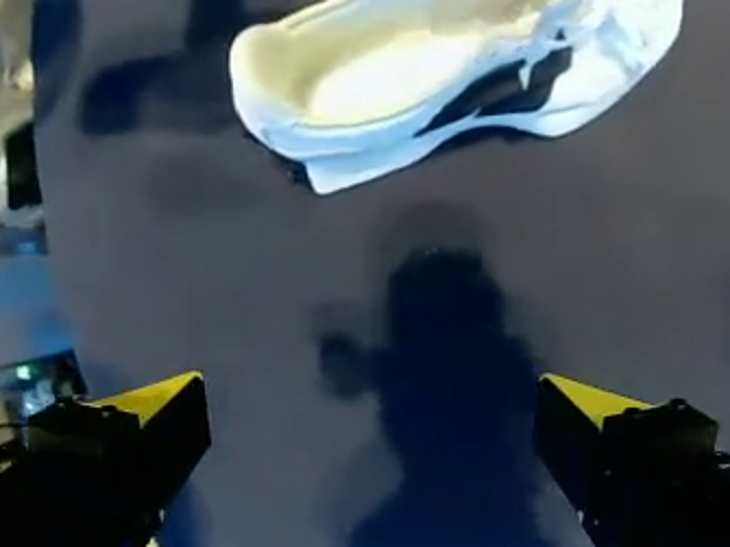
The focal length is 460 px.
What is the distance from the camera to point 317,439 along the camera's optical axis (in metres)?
0.306

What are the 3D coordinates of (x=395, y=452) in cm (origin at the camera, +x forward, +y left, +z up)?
(29.9, -2.0, -12.3)

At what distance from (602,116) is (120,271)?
36.9 cm

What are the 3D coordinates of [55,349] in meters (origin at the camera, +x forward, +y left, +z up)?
(0.667, 0.539, -0.151)

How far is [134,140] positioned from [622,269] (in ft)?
1.205

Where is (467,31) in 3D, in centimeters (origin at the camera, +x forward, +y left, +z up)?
(24.1, -6.2, 14.3)

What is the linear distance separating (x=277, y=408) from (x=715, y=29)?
0.439 metres

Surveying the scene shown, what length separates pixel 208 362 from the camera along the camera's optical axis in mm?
315

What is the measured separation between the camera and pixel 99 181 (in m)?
0.322

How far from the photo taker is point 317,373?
0.303 m

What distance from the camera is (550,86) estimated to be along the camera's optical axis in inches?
8.84

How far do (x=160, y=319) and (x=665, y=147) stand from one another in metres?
0.383

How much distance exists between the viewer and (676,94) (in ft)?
0.828

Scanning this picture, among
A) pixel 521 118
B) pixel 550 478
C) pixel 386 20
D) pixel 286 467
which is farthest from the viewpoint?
pixel 286 467

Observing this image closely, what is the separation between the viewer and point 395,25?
9.10 inches

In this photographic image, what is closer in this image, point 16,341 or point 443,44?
point 443,44

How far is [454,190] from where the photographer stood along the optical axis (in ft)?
0.926

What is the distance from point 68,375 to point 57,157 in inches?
27.38

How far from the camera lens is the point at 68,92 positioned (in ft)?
1.067

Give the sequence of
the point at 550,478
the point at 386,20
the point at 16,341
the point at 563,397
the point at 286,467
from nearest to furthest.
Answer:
the point at 563,397 → the point at 386,20 → the point at 550,478 → the point at 286,467 → the point at 16,341

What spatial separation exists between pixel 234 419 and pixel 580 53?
1.081 ft

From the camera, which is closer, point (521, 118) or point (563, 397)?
point (563, 397)
